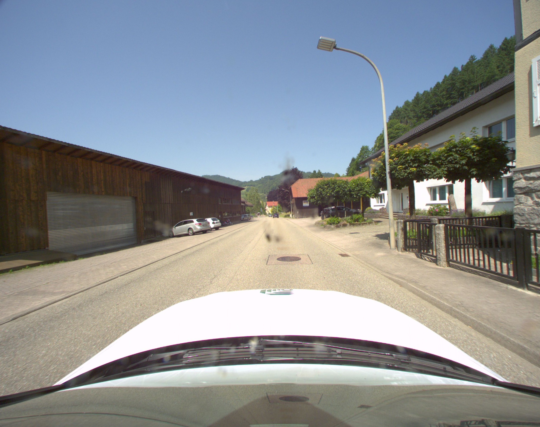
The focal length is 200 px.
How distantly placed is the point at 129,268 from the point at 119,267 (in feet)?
1.12

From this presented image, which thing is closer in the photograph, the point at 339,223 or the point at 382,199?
the point at 339,223

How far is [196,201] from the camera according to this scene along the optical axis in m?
27.5

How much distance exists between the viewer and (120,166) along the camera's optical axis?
1686cm

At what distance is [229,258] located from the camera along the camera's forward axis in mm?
7109

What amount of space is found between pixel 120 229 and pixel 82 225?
2.88 meters

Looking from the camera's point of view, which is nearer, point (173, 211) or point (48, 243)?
point (48, 243)

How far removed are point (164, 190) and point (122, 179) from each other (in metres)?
4.97

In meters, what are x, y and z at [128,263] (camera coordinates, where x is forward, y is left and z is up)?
(7.15, 5.14, -1.78)

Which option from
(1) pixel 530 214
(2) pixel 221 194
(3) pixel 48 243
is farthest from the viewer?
(2) pixel 221 194

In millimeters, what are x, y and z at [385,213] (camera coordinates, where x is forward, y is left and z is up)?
(19847, -10990, -147)

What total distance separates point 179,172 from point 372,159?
67.4ft

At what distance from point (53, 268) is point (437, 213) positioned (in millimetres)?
20570

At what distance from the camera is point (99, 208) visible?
15536mm

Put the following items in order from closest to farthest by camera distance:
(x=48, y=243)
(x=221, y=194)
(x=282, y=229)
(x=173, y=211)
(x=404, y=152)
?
(x=404, y=152)
(x=48, y=243)
(x=282, y=229)
(x=173, y=211)
(x=221, y=194)

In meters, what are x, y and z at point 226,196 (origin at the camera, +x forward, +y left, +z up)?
(36.81, 8.58, 2.76)

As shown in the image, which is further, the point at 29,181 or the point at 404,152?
the point at 29,181

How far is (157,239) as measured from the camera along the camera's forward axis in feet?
60.0

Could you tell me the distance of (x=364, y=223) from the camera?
15514 mm

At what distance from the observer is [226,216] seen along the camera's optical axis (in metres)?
36.9

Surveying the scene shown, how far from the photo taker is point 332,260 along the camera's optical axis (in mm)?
6357

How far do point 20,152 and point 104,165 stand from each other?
4.54 meters

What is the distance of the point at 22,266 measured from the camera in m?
9.48
